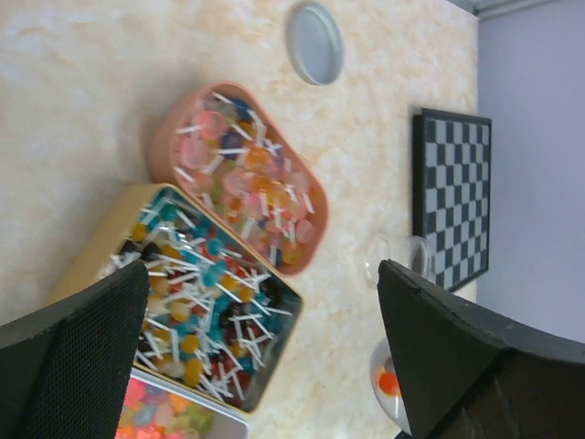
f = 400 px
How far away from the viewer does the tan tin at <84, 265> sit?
249 millimetres
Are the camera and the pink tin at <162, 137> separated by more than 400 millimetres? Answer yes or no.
No
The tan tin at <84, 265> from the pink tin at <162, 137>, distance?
105 millimetres
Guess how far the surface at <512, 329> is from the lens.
86 millimetres
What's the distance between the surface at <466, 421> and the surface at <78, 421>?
88 millimetres
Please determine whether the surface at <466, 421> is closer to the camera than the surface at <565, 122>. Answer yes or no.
Yes
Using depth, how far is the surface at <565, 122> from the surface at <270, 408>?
752 millimetres
